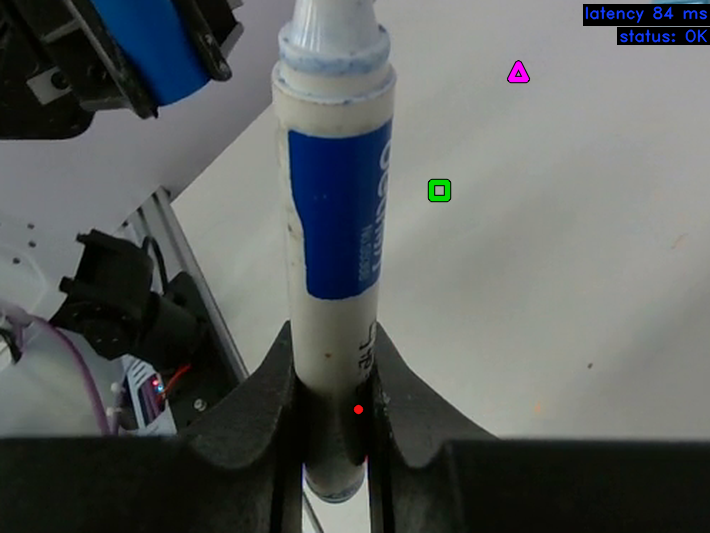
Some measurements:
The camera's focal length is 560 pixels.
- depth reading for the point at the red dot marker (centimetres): 11
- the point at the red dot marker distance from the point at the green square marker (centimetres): 40
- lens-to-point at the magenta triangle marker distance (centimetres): 51
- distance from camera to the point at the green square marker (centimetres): 48
